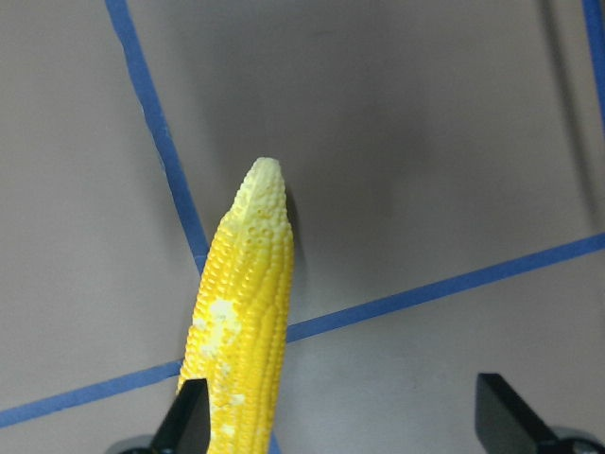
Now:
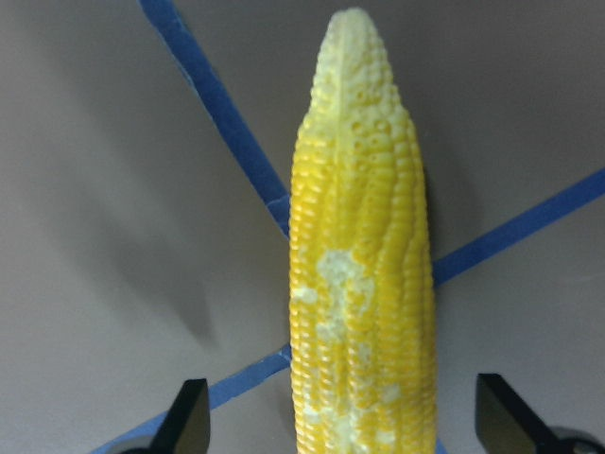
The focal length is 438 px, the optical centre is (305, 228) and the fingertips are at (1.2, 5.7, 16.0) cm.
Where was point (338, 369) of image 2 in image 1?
[207, 377]
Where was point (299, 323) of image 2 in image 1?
[191, 341]
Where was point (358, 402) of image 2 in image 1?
[214, 401]
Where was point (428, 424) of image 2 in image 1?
[260, 428]
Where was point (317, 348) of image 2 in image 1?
[198, 360]
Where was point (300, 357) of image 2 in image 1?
[186, 364]
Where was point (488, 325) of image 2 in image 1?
[328, 376]
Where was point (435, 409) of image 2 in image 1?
[269, 420]
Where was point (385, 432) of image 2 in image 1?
[228, 426]
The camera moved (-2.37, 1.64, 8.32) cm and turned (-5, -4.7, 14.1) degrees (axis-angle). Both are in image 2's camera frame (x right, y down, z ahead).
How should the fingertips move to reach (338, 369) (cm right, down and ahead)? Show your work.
Match in image 1: (207, 377)
Lens distortion: small
Corrected for the turn = (207, 377) rotated by (5, 4.7, -14.1) degrees = (279, 349)
Parallax in x = 279 - 338 = -59 px
Pixels from centre = 279 - 305 = -26 px
Depth = (focal length × move right - pixels from centre × move ahead) / parallax = (438 × (-2.37) - (-26) × 8.32) / (-59) = (-1038.06 - (-216.32)) / (-59) = -821.74 / (-59) = 13.9 cm
Right of the camera = (x - centre x) × depth / focal length = (338 - 305) × 13.9 / 438 = 1.0 cm
Down from the camera = (y - centre y) × depth / focal length = (369 - 228) × 13.9 / 438 = 4.5 cm
From the fingertips = (right, down, depth) - fingertips = (1.0, 4.5, 13.9) - (1.2, 5.7, 16.0) = (-0.2, -1.2, -2.1) cm
Between the fingers? maybe
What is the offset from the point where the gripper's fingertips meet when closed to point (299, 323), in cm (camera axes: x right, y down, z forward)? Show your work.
Match in image 1: (191, 341)
Lens distortion: small
Corrected for the turn = (191, 341) rotated by (5, 4.7, -14.1) degrees = (255, 319)
Parallax in x = 255 - 299 = -44 px
Pixels from centre = 255 - 305 = -50 px
Depth = (focal length × move right - pixels from centre × move ahead) / parallax = (438 × (-2.37) - (-50) × 8.32) / (-44) = (-1038.06 - (-416)) / (-44) = -622.06 / (-44) = 14.1 cm
Right of the camera = (x - centre x) × depth / focal length = (299 - 305) × 14.1 / 438 = -0.2 cm
Down from the camera = (y - centre y) × depth / focal length = (323 - 228) × 14.1 / 438 = 3.1 cm
From the fingertips = (right, down, depth) - fingertips = (-0.2, 3.1, 14.1) - (1.2, 5.7, 16.0) = (-1.4, -2.6, -1.9) cm
Between the fingers? no
